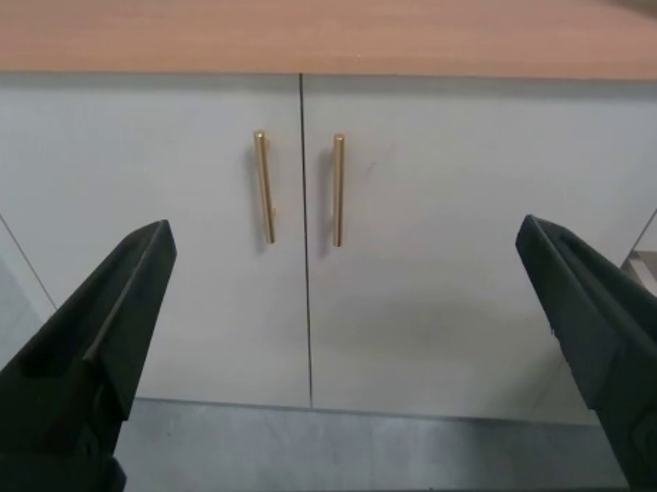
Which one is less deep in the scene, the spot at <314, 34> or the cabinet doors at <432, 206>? the spot at <314, 34>
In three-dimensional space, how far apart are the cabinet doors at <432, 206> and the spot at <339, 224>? 110 mm
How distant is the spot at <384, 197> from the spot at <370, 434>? 651 mm
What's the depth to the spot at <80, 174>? 526 mm
